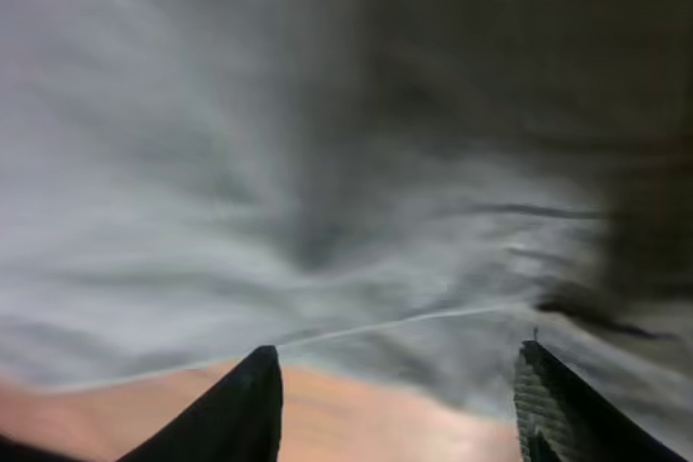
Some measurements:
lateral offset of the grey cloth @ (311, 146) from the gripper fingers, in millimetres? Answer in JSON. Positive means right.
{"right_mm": -20}
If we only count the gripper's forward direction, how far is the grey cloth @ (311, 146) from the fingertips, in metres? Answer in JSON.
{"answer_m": 0.041}
